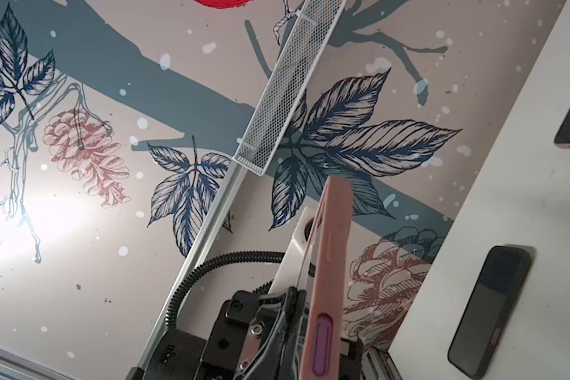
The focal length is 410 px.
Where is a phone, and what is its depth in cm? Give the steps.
Pixel: (508, 259)
Edge pixels: (463, 372), (514, 246)
Span in pixels = sqrt((514 - 463)**2 + (372 - 246)**2) = 136 px
Real span ~ 15.0 cm
Depth = focal length * real span / span in pixels = 410 * 15.0 / 136 = 45.2 cm
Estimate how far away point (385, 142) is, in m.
0.733
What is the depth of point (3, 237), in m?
0.700
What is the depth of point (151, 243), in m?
0.723
